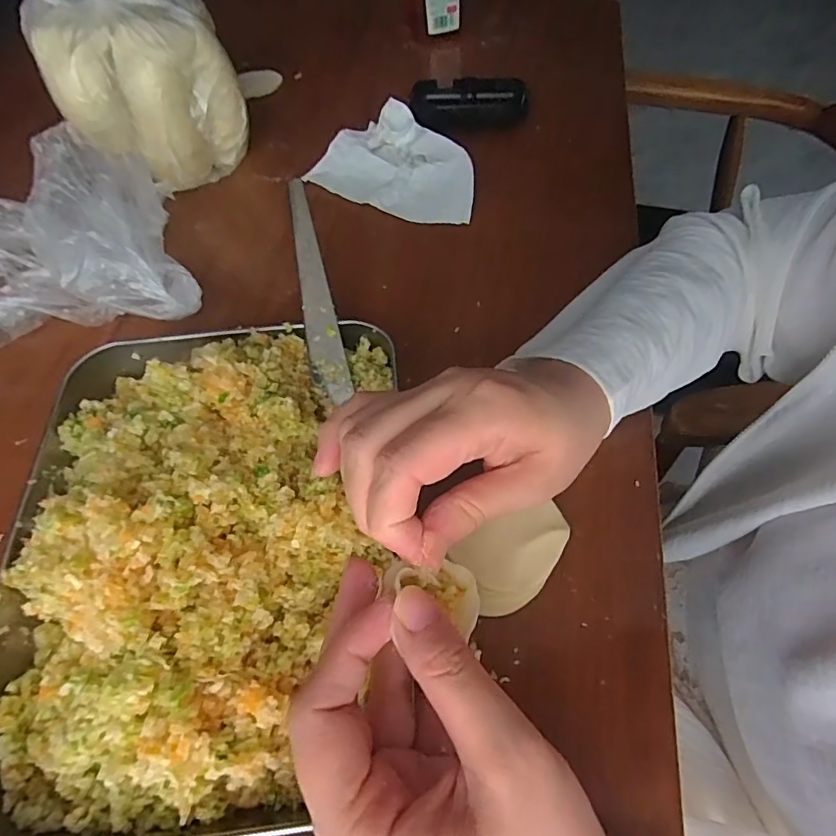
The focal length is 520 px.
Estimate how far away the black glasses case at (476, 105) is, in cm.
50.4
